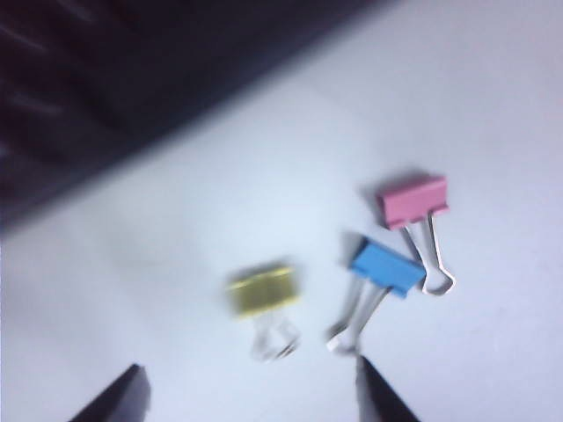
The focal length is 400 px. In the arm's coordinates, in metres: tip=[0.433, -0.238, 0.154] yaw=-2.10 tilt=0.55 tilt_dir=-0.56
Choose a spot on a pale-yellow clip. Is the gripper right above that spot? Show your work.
Pale-yellow clip: pixel (262, 291)
Spot straight below the gripper: (262, 313)
Gap right in the picture ≈ -0.001 m
Gap up in the picture ≈ 0.009 m
Picture right, in the arm's axes = (cos(yaw), sin(yaw)) = (cos(-2.10), sin(-2.10)) = (-0.505, -0.863)
Picture up, in the arm's axes = (-sin(yaw), cos(yaw)) = (0.863, -0.505)
Move = gap right × picture right + gap up × picture up = -0.001 × (-0.505, -0.863) + 0.009 × (0.863, -0.505) = (0.008, -0.004) m
Goal = tip + move = (0.433, -0.238) + (0.008, -0.004) = (0.441, -0.242) m
Distance to move = √(0.008² + (-0.004)²) = 0.009 m
Lined up (within 0.02 m)? 0.009 < 0.02, so yes
